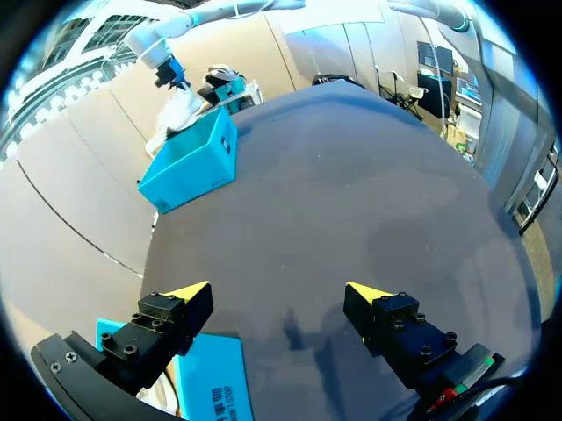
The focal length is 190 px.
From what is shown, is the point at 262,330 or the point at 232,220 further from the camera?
the point at 232,220

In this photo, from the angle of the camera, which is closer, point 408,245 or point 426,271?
point 426,271

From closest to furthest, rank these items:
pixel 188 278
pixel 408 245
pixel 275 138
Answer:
1. pixel 408 245
2. pixel 188 278
3. pixel 275 138

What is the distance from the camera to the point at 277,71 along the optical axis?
5.847ft

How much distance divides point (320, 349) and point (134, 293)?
1.680m

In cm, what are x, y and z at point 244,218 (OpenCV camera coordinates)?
(-7.9, 0.9, 41.7)

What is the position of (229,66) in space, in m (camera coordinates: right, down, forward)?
(-0.622, -1.855, 1.701)

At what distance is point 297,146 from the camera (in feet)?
1.715

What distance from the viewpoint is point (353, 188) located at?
0.367 m

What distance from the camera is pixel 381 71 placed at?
1.393m

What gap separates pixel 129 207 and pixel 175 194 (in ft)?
5.213

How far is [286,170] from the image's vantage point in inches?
18.47

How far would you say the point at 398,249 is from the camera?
10.30 inches

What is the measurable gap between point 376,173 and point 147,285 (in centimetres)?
65.6

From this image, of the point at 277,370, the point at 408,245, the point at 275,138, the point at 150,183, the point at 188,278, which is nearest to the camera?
the point at 277,370

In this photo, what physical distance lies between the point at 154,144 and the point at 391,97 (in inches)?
119.82

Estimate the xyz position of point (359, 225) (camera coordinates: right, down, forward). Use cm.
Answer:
(14.4, 2.0, 31.3)

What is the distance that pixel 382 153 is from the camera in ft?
1.302

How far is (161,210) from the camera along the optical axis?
1.795 ft

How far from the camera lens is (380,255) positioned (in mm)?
268

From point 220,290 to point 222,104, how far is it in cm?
194.9

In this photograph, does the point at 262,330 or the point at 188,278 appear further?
the point at 188,278

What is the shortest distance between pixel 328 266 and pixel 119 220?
1.898 meters
